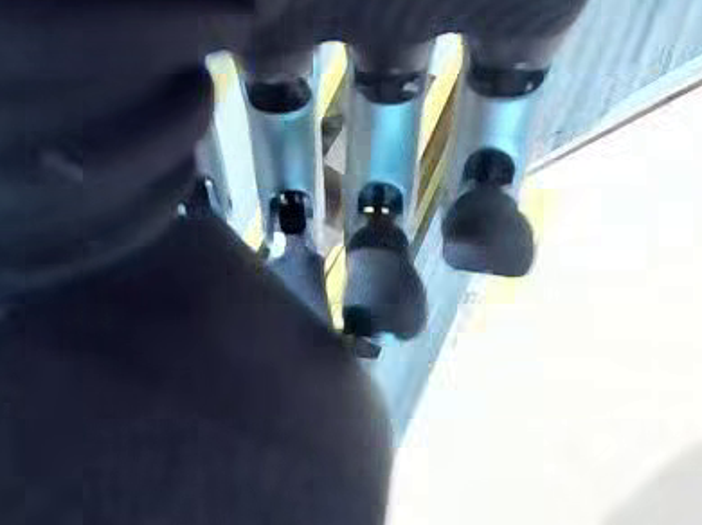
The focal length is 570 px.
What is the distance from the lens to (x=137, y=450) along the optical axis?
6.7cm

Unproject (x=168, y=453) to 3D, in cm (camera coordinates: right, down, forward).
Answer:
(-2.3, 2.5, 6.9)

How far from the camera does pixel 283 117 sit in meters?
0.12

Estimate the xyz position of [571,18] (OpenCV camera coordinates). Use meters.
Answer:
(0.034, -0.037, 0.095)

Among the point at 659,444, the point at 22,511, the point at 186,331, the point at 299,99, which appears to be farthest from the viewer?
the point at 659,444

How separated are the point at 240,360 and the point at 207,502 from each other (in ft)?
0.07

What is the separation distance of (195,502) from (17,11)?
57 mm

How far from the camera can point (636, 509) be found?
213 mm

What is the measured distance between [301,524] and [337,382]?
0.075 ft

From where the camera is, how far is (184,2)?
0.06 metres

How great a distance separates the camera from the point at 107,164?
0.06 meters

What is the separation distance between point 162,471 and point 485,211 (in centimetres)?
8.9

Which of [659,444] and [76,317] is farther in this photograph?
[659,444]

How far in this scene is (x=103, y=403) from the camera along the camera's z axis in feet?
0.22

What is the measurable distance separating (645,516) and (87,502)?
0.21 meters

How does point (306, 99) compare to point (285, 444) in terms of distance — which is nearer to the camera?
point (285, 444)

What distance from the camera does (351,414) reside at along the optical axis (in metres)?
0.09

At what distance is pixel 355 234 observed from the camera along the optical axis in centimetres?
13.3

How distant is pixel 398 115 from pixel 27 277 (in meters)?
0.08

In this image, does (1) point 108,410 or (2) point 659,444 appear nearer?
(1) point 108,410

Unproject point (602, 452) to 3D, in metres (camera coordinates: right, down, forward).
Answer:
(0.101, 0.078, 0.238)

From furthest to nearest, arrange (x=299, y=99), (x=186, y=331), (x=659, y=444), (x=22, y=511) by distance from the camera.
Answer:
(x=659, y=444) → (x=299, y=99) → (x=186, y=331) → (x=22, y=511)

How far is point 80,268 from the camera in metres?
0.07
